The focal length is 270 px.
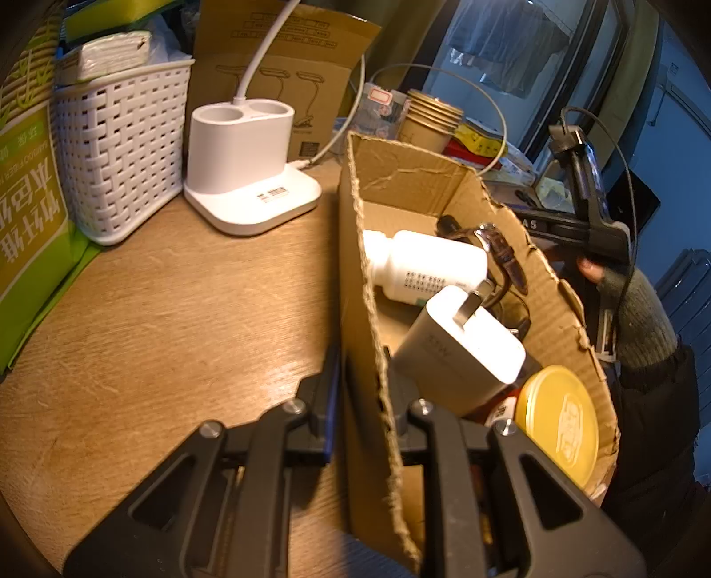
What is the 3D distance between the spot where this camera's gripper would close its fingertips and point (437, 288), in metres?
0.058

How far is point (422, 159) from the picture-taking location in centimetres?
22.4

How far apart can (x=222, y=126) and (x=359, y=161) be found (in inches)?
4.73

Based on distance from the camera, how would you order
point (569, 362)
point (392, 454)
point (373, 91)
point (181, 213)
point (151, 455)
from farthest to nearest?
point (373, 91) → point (181, 213) → point (569, 362) → point (151, 455) → point (392, 454)

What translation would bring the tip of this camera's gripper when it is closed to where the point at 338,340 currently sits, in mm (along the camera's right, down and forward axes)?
(-7, -5, 20)

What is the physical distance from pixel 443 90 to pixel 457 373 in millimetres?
2621

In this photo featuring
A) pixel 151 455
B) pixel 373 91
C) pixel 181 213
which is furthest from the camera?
pixel 373 91

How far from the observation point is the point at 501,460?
5.3 cm

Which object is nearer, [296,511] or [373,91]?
[296,511]

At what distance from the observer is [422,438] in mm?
67

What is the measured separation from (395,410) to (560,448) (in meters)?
0.067

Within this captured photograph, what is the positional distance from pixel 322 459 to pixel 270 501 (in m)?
0.024

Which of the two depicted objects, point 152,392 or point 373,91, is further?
point 373,91

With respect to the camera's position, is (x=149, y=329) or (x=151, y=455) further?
(x=149, y=329)

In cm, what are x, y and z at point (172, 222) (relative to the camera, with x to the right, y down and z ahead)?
(-13.6, -4.9, 16.8)

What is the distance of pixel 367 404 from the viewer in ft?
0.262

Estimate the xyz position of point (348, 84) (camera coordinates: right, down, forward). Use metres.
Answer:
(-0.005, -0.236, 0.254)

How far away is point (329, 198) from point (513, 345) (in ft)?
0.649

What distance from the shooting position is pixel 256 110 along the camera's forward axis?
0.188 meters

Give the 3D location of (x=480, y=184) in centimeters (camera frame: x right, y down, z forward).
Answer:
(11.5, -9.3, 21.4)

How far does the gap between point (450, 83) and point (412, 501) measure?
269.8 cm

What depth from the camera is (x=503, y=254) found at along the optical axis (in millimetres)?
145

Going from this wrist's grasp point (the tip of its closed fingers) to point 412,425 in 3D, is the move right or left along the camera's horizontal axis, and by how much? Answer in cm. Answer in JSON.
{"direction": "right", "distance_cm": 1.8}

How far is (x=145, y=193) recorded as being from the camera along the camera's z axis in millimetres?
148

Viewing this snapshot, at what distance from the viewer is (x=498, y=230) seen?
15.1 cm

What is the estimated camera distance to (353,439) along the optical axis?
0.096 m

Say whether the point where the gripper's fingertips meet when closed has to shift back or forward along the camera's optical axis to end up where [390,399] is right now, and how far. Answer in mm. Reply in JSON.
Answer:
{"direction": "back", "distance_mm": 54}
